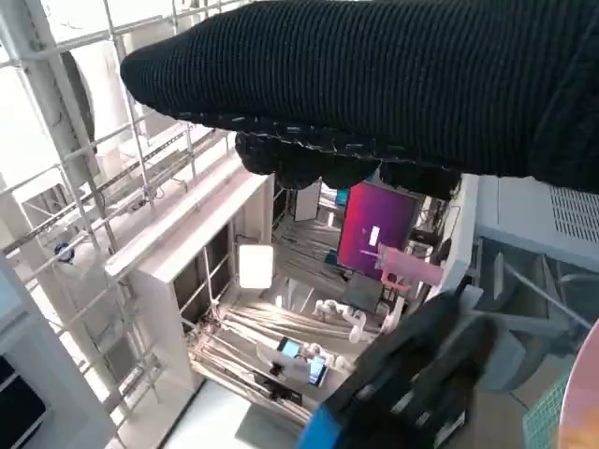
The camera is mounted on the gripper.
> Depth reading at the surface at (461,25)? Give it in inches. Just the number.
2.5
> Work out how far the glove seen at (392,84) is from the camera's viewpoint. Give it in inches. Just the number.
2.8
